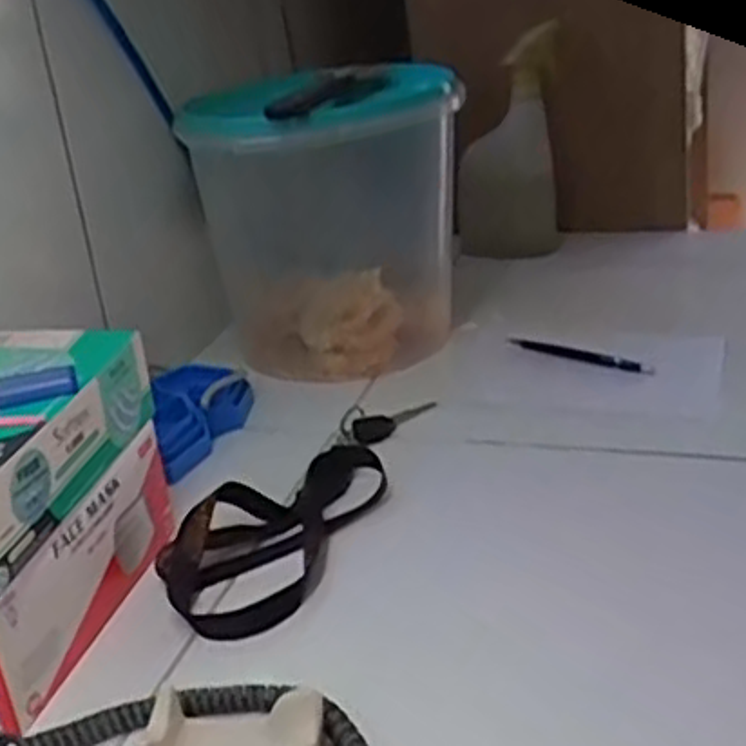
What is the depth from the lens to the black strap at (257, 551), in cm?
66.8
